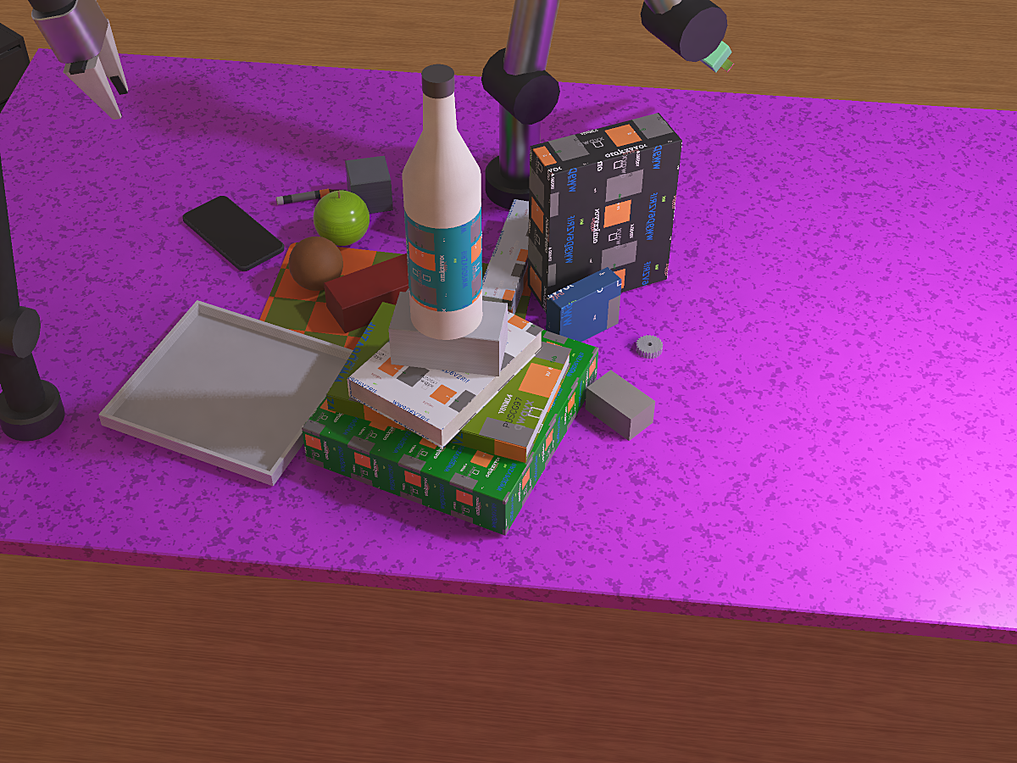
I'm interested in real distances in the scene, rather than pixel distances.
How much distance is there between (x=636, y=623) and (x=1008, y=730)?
600 mm

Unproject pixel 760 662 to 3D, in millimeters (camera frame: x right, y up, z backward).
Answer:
(406, -453, -2344)

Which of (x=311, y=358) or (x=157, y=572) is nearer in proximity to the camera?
(x=311, y=358)

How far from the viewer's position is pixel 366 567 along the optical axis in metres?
1.513

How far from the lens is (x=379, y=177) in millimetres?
1882

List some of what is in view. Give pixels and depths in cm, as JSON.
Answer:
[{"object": "box", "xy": [602, 205], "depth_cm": 168.7}]

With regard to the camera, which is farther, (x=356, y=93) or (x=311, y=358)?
(x=356, y=93)

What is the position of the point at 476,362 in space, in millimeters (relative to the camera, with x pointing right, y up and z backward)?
(-34, 20, -1538)

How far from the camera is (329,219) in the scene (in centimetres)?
181.8

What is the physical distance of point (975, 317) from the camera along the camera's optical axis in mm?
1780

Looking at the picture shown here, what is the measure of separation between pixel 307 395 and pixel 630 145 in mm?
469

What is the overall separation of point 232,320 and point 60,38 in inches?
14.98

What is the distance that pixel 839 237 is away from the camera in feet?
6.180

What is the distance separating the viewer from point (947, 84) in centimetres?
346.9

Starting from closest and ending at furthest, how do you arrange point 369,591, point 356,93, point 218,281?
point 218,281 < point 356,93 < point 369,591

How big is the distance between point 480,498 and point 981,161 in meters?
0.935

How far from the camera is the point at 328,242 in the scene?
1.774m

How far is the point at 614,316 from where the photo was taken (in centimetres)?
175.5
